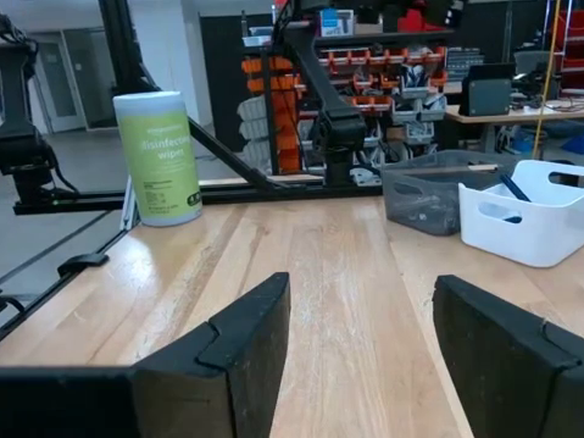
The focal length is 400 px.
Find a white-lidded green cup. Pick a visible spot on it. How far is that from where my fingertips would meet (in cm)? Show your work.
Where the fingertips would meet: pixel (358, 287), depth ≈ 10.9 cm
White-lidded green cup: pixel (150, 112), depth ≈ 58.5 cm
Forward = object depth - fingertip depth = 58.5 - 10.9 = 47.6 cm
Right of the fingertips ≈ -26.3 cm
Down from the fingertips ≈ -17.8 cm
Distance = sqrt(forward^2 + right^2 + down^2) = sqrt(47.6^2 + (-26.3)^2 + (-17.8)^2) = 57.2 cm
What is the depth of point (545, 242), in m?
0.451
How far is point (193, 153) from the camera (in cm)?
66.9
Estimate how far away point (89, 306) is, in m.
0.445
